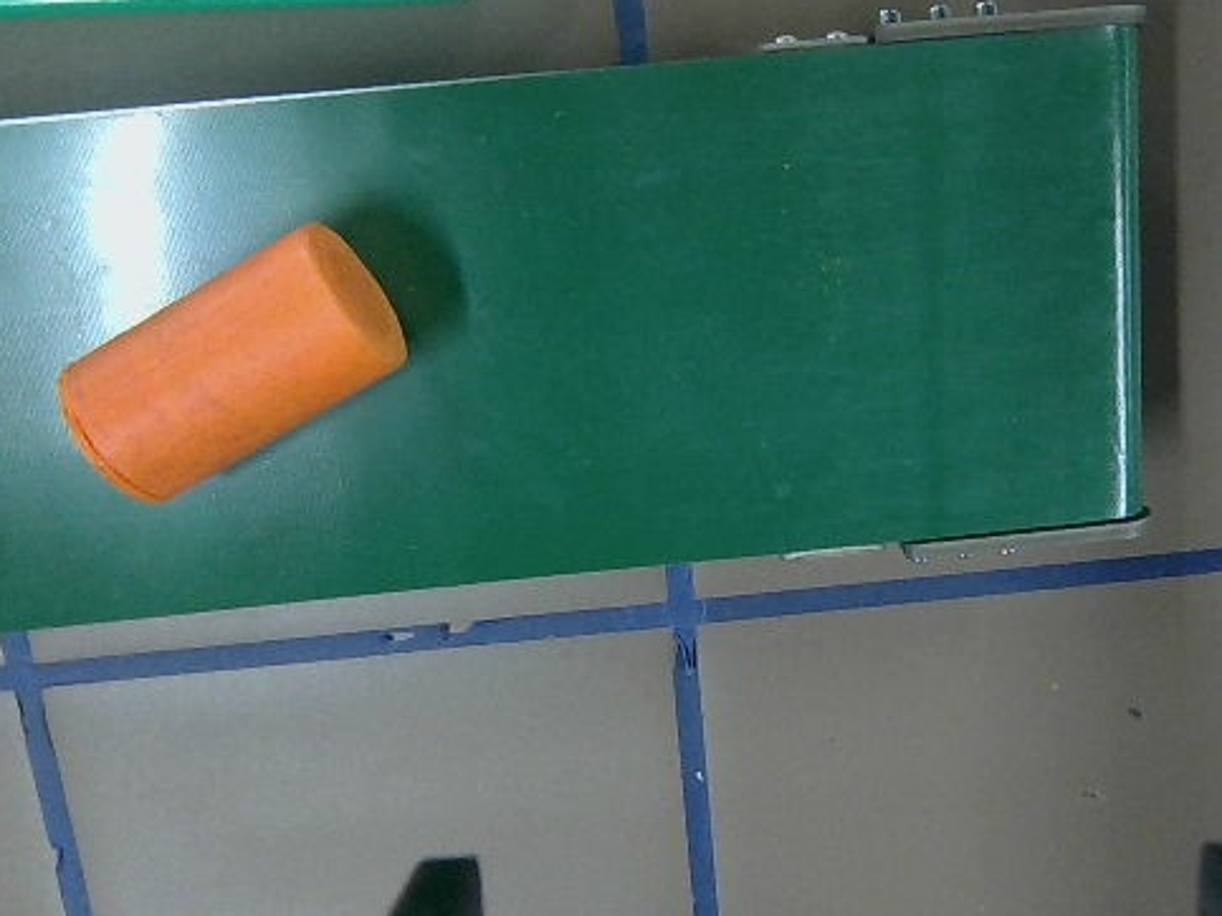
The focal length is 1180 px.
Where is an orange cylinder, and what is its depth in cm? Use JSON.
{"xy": [282, 337], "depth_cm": 32.5}
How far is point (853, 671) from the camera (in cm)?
45.9
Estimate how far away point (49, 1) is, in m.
0.359
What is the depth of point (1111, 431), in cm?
36.9
